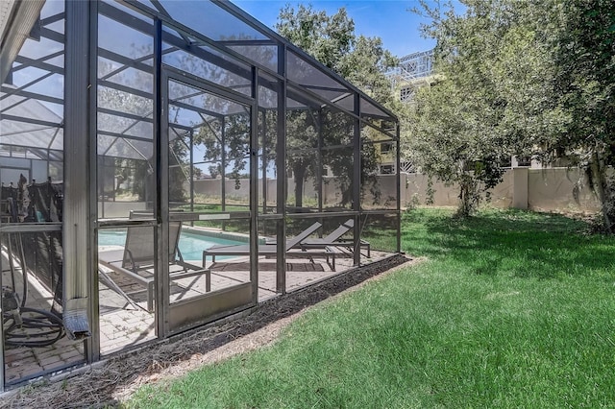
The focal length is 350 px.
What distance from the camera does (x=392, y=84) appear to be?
12.4 m

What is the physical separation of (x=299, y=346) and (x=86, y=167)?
212 centimetres

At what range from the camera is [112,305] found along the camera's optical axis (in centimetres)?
379

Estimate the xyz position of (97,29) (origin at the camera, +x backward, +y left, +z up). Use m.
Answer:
(-2.46, 1.48, 1.24)

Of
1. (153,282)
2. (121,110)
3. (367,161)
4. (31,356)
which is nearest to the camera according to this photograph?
(31,356)

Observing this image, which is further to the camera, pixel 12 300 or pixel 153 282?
pixel 153 282

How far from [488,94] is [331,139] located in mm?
4100

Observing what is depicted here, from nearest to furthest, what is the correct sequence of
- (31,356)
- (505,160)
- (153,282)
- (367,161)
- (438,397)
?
(438,397) → (31,356) → (153,282) → (367,161) → (505,160)

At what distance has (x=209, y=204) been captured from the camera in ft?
11.1

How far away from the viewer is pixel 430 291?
4.42 m

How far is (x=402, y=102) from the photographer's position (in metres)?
12.1

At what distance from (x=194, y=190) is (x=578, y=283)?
4.89 metres

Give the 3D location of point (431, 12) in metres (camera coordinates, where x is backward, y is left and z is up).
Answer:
(-11.26, -4.02, 6.23)

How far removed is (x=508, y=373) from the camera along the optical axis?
2.40 m

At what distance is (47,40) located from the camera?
2.61 m

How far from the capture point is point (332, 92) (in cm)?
562

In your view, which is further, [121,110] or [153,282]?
[121,110]

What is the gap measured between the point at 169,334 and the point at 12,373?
102cm

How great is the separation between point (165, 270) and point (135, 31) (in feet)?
7.09

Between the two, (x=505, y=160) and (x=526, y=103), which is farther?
(x=505, y=160)

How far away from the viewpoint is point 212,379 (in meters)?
2.39

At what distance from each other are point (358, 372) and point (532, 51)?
25.6 ft

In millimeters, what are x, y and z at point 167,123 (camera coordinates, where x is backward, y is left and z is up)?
(-2932, 1177, 684)
